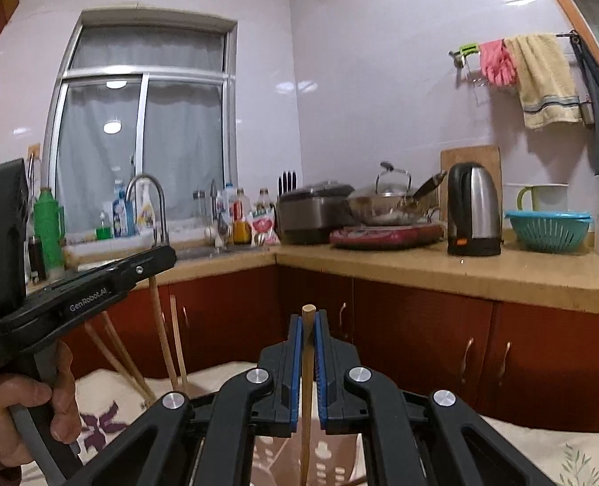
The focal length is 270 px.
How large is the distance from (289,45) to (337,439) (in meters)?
2.171

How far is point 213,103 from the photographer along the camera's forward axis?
5.033 feet

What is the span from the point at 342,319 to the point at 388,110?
3.217 feet

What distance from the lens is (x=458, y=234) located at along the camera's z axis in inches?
22.22

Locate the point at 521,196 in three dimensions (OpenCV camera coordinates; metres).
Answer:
(0.619, -0.138, 0.567)

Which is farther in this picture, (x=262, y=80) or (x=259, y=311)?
(x=262, y=80)

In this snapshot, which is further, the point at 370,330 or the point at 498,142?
the point at 498,142

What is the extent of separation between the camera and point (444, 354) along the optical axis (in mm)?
457

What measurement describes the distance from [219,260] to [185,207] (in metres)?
0.766

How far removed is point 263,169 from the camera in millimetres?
1554

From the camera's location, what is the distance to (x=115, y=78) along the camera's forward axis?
3.600 feet

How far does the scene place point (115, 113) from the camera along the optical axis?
3.849 feet

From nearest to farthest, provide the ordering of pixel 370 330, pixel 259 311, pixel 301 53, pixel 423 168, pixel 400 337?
1. pixel 400 337
2. pixel 370 330
3. pixel 259 311
4. pixel 423 168
5. pixel 301 53

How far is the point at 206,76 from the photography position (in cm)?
141.9

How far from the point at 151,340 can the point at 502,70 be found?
141.6cm

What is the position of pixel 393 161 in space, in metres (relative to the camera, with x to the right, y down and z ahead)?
(0.424, -0.374, 1.156)

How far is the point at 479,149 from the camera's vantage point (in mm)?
800

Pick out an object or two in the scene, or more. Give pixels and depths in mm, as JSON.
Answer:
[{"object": "holder", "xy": [277, 465], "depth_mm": 156}]
